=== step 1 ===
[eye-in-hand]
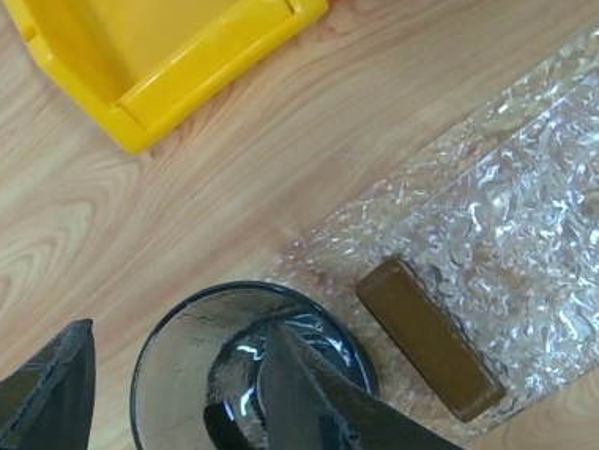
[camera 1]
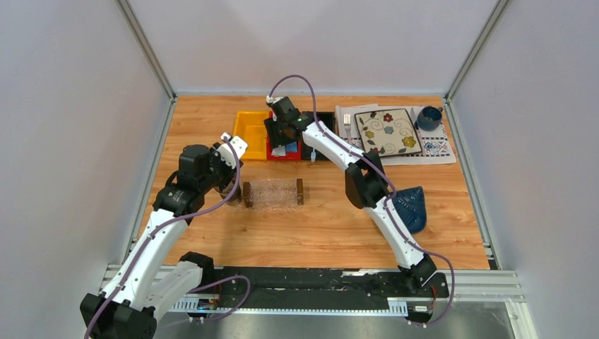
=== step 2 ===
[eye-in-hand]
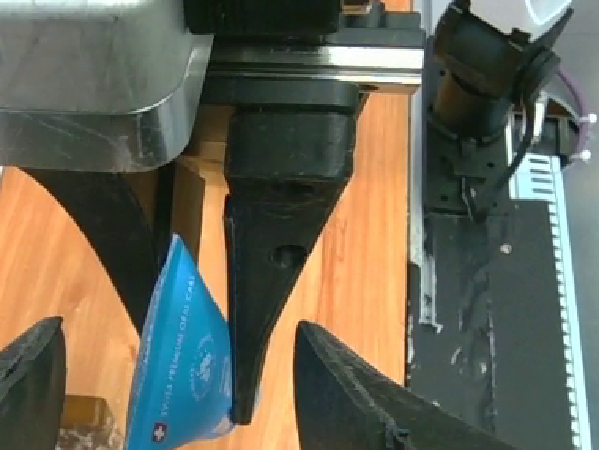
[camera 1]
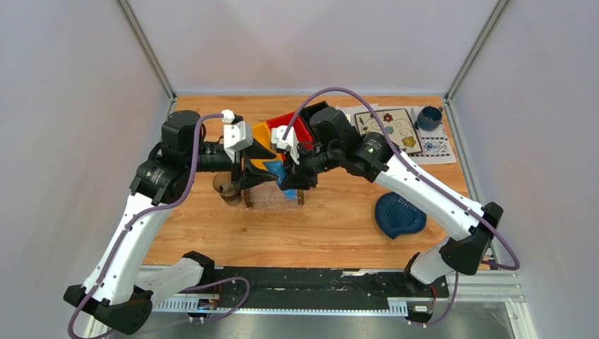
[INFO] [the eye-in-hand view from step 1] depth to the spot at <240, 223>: 34.7 centimeters.
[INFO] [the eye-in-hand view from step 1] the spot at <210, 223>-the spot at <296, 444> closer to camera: The spot at <296, 444>.
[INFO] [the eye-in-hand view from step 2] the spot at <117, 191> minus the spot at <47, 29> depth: 7.1 centimeters.
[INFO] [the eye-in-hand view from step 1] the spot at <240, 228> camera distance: 34.7 centimeters.
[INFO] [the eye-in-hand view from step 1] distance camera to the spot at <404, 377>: 31.8 centimeters.
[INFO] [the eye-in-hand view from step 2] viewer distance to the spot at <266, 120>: 12.3 centimeters.
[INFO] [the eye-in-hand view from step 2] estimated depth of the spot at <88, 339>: 51.1 centimeters.
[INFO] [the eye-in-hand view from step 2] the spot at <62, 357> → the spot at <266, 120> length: 6.5 centimeters.
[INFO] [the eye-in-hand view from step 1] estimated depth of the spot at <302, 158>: 34.5 centimeters.
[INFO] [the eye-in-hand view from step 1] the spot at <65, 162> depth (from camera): 37.5 centimeters.
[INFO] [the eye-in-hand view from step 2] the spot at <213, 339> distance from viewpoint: 14.9 centimeters.
